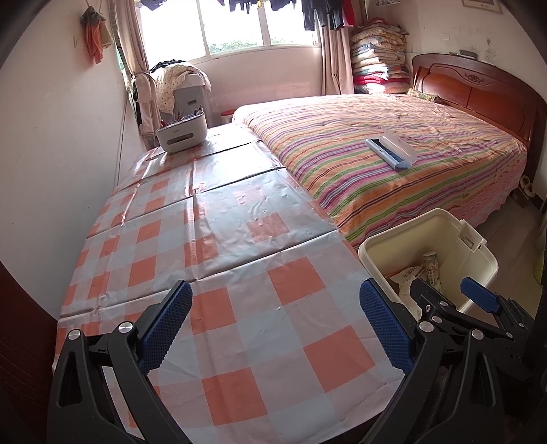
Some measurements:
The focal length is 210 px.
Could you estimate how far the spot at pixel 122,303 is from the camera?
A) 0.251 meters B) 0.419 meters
A
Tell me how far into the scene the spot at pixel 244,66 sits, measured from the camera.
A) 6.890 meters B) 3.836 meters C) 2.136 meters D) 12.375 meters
C
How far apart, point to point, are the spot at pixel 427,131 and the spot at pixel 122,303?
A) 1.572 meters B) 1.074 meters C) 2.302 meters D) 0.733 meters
B
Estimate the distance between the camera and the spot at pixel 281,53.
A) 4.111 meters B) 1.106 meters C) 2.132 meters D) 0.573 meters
C
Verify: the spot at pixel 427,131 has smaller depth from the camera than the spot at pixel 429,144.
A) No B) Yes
A
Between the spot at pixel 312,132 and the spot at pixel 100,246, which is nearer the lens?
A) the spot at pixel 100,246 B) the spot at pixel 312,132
A
